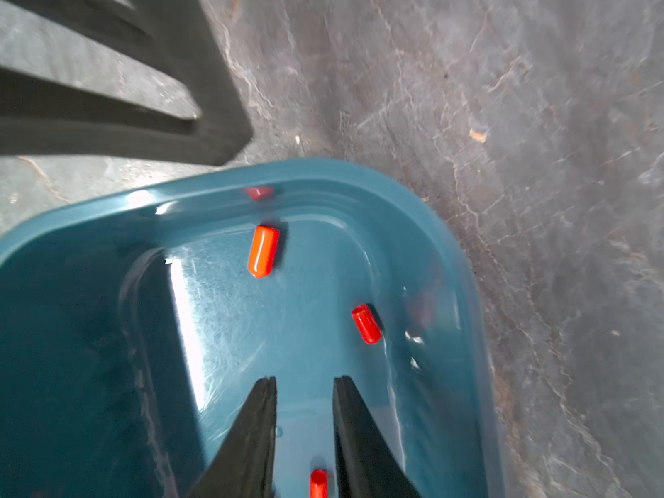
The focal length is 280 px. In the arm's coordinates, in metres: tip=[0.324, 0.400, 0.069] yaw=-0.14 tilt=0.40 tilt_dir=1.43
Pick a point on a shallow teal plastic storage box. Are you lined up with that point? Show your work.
Shallow teal plastic storage box: at (120, 330)
Where the gripper would land: (306, 337)
Offset right in the image ~ -0.095 m
Offset up in the image ~ 0.004 m
Image right, in the arm's axes = (cos(yaw), sin(yaw)) = (cos(-0.14), sin(-0.14)) = (0.990, -0.140)
Image up, in the arm's axes = (-sin(yaw), cos(yaw)) = (0.140, 0.990)
Move = offset right * image right + offset up * image up = -0.095 * (0.990, -0.140) + 0.004 * (0.140, 0.990) = (-0.093, 0.017) m
Target = tip + move = (0.324, 0.400) + (-0.093, 0.017) = (0.231, 0.417) m
Distance to move = sqrt((-0.093)**2 + 0.017**2) = 0.095 m
Lined up (within 0.02 m)? 0.095 >= 0.02, so no
